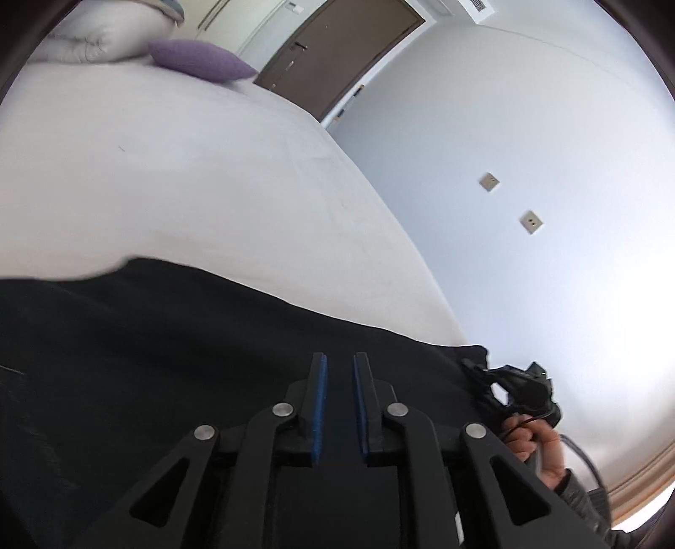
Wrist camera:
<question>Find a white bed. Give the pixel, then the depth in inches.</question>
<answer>168,190, 9 inches</answer>
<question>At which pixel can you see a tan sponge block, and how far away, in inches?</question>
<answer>I can't tell, because I don't see any tan sponge block.</answer>
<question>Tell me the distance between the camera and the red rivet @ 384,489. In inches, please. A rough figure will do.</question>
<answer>I don't see the red rivet anywhere in the frame.</answer>
